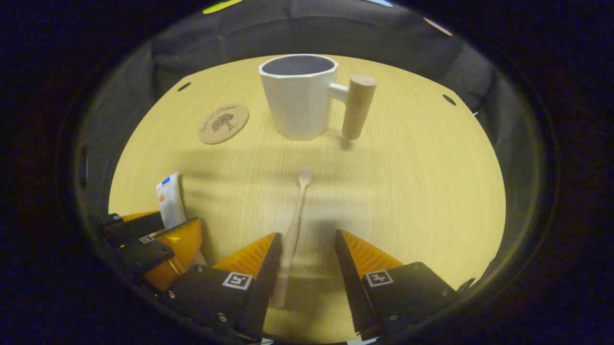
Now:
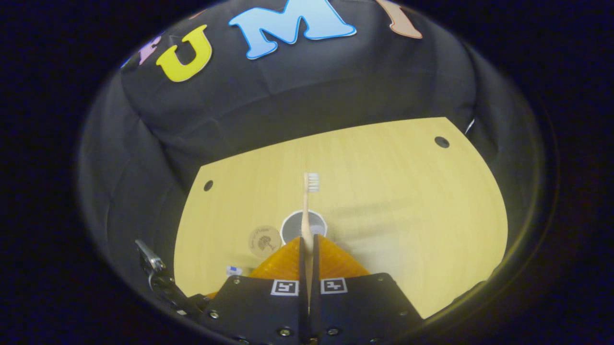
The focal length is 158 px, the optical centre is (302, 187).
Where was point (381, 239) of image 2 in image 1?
[387, 139]
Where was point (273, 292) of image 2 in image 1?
on the gripper
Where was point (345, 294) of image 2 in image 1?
on the gripper
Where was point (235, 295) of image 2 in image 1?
on the gripper
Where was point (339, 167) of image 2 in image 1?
[340, 75]
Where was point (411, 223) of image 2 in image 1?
[420, 138]
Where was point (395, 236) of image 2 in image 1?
[403, 142]
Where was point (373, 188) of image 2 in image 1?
[377, 96]
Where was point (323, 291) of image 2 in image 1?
on the gripper
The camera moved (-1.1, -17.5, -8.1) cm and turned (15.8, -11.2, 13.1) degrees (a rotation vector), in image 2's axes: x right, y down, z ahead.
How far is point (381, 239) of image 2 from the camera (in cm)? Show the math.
In image 1: (387, 139)
Lens distortion: too large to triangulate
Depth by eye ≈ 27.3 cm
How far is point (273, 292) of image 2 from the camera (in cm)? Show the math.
In image 1: it moves with the camera, so can't triangulate
Depth by eye ≈ 6.5 cm
